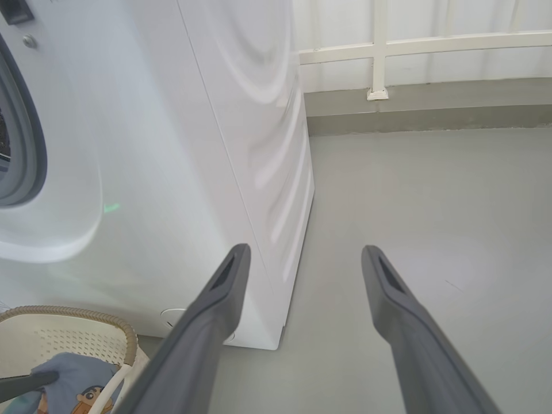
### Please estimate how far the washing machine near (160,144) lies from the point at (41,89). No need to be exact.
~4 inches

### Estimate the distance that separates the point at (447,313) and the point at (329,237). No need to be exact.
~9 inches

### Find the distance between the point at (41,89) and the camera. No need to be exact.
~8 inches

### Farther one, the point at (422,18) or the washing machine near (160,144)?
The point at (422,18)

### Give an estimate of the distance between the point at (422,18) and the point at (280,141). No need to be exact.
~25 inches

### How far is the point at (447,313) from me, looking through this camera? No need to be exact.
~15 inches

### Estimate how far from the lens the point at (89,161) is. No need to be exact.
~9 inches

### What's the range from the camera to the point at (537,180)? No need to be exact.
~21 inches

